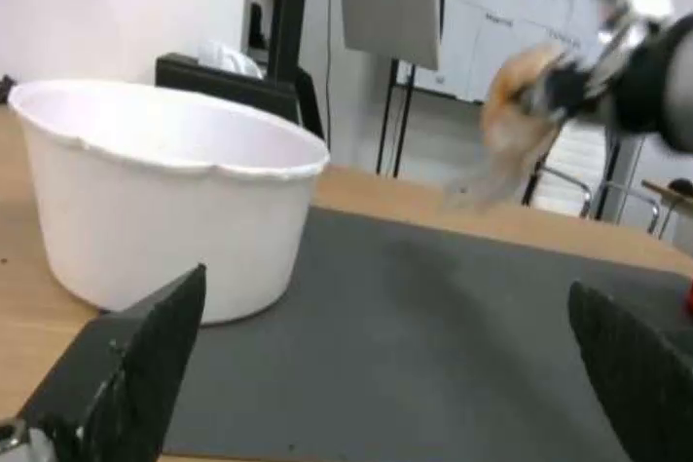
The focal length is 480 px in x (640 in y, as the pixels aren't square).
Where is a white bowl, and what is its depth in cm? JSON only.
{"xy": [164, 207], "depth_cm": 28.0}
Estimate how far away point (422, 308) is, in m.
0.44
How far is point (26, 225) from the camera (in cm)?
40.0
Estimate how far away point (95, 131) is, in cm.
40.8
